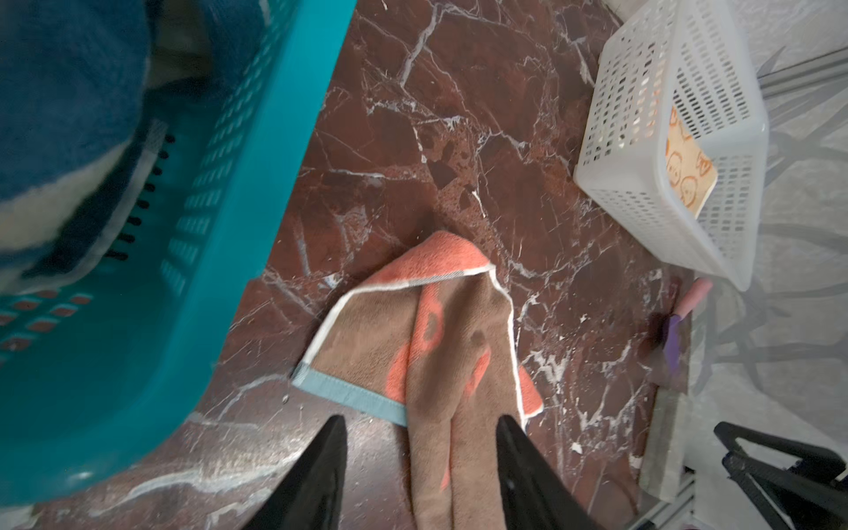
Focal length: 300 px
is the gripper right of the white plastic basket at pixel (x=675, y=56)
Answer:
no
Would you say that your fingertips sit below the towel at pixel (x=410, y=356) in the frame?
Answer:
yes
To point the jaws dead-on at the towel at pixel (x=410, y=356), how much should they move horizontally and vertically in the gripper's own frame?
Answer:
left 0.7 cm, then down 8.5 cm
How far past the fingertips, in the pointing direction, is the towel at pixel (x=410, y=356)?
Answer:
around 12.5 cm
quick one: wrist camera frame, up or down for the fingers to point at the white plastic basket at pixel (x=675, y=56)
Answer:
up
